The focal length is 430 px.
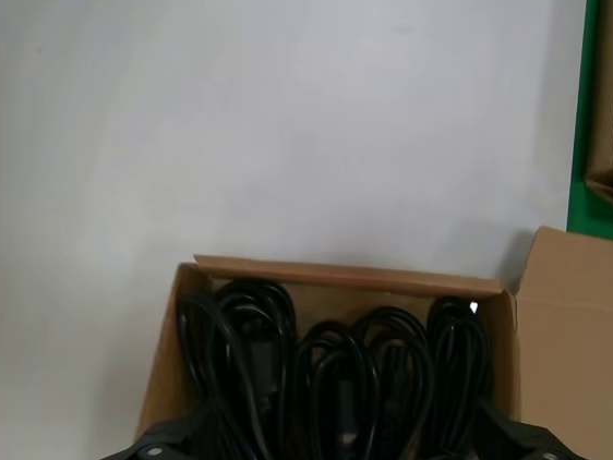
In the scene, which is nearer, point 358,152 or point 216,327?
point 216,327

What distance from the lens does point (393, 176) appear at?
308 millimetres

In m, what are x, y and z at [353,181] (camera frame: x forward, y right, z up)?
(0.306, 0.034, 0.035)

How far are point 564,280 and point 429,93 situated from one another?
16.6 cm

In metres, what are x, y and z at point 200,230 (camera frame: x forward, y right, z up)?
(0.291, -0.072, 0.000)

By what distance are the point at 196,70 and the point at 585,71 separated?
0.30 meters

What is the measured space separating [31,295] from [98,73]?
0.16 meters

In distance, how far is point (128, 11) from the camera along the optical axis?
1.044 ft

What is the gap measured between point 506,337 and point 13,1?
39.7cm

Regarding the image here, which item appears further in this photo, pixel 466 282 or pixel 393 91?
pixel 393 91

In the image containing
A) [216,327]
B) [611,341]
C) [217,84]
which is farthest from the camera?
[217,84]

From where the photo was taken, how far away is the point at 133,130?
30.1 centimetres

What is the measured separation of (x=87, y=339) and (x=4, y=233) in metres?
0.09

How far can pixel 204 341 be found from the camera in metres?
0.23

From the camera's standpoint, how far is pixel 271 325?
0.25 meters

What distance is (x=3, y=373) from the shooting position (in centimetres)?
26.5

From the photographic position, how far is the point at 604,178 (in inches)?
11.36

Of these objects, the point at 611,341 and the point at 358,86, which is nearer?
the point at 611,341

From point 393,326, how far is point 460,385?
5.1cm

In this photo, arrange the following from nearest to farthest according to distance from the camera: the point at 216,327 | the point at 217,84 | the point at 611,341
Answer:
the point at 216,327
the point at 611,341
the point at 217,84

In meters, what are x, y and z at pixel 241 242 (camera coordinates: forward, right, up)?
(0.292, -0.044, -0.009)

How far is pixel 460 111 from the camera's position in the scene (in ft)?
1.05

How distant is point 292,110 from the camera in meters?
0.31
